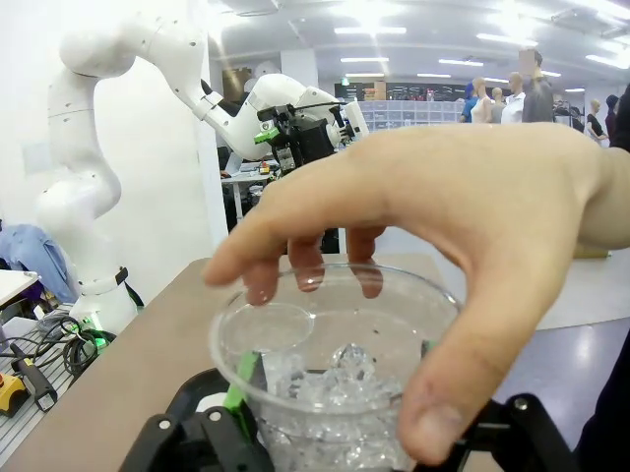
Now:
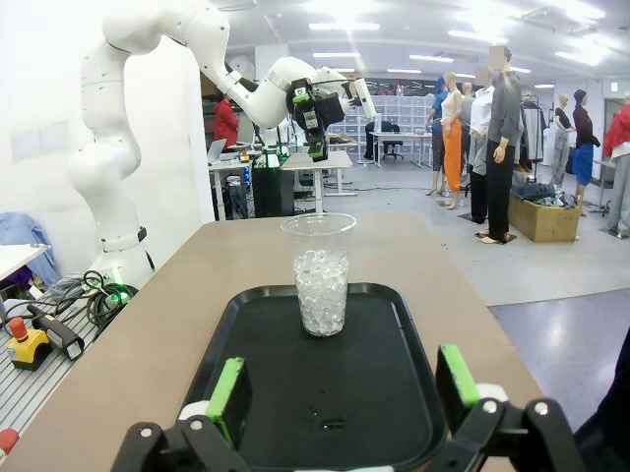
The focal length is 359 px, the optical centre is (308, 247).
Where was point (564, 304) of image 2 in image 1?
[593, 330]
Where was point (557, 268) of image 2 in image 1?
[589, 289]
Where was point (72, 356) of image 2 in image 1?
[44, 408]
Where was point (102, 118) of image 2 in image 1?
[70, 153]
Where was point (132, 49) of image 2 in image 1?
[98, 74]
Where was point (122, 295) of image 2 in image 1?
[98, 342]
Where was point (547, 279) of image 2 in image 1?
[578, 302]
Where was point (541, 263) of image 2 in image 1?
[573, 282]
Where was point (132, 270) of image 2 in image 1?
[111, 315]
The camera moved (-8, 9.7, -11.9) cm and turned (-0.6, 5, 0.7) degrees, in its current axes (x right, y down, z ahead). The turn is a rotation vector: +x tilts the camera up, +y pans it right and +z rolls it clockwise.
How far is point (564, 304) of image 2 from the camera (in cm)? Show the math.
Match in image 1: (593, 330)
Lens distortion: too large to triangulate
Depth ≈ 196.6 cm
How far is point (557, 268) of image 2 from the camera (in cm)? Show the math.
Match in image 1: (589, 289)
Lens distortion: too large to triangulate
Depth ≈ 243.9 cm
